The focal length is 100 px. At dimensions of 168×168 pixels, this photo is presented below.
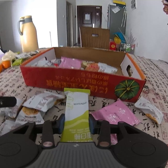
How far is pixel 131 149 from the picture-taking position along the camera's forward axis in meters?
0.044

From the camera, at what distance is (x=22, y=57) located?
449 mm

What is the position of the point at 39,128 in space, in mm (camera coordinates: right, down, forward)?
(-43, 42, 77)

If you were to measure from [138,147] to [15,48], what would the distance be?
13.232ft

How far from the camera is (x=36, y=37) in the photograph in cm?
62.0

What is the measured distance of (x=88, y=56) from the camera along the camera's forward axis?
0.407 metres

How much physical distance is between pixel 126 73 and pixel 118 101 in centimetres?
15.3

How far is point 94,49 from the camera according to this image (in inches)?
15.17

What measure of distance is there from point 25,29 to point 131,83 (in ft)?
2.408

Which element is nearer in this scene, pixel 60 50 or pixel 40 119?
pixel 40 119

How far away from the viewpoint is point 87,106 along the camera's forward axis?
15.0 cm

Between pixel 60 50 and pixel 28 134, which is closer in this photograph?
pixel 28 134

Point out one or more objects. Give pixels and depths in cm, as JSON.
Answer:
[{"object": "red box", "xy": [82, 82], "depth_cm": 21.6}, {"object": "green-and-white snack bar", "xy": [77, 110], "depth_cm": 14.3}]

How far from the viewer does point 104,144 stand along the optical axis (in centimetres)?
5.4

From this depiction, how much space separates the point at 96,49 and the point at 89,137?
35.2 cm

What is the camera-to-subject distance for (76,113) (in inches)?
5.37

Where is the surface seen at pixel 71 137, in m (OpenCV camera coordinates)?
(-0.014, 0.064, 0.103)

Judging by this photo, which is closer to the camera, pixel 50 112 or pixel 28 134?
pixel 28 134
